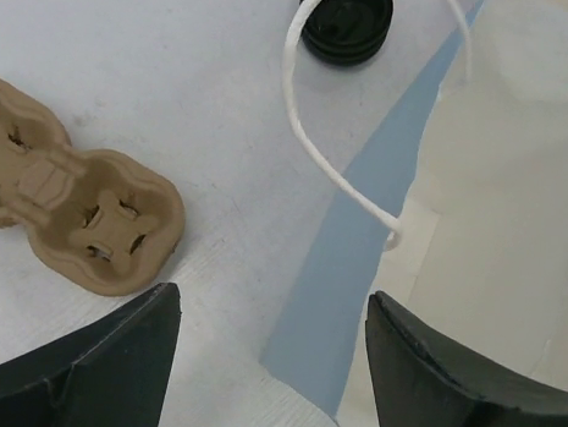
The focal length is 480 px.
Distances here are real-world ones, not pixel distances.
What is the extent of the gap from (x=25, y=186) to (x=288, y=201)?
227mm

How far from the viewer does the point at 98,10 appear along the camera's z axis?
478 millimetres

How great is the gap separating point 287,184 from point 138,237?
15.0 cm

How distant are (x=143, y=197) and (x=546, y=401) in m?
0.370

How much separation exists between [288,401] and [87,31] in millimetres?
400

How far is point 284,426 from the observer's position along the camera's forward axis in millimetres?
422

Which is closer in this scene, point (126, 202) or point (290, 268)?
point (126, 202)

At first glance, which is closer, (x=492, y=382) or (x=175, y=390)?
(x=492, y=382)

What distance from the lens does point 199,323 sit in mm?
430

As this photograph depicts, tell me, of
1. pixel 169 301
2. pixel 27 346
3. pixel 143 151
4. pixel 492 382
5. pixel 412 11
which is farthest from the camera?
pixel 412 11

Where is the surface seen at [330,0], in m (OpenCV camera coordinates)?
(0.047, -0.212, 0.492)

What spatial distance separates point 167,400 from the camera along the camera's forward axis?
41.1cm

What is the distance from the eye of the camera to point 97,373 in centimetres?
8.7

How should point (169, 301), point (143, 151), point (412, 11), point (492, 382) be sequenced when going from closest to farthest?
1. point (492, 382)
2. point (169, 301)
3. point (143, 151)
4. point (412, 11)

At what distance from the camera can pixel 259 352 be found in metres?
0.435

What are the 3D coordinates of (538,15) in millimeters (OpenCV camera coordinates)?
(126, -98, 242)

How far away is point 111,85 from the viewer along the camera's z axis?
0.464 metres

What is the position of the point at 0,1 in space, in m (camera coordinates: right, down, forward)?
(-0.268, -0.199, 0.464)

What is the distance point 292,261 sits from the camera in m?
0.456

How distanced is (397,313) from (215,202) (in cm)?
35.4

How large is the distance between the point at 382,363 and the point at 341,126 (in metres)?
0.398

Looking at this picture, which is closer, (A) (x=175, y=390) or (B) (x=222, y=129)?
(A) (x=175, y=390)

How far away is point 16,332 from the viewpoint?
0.403 metres
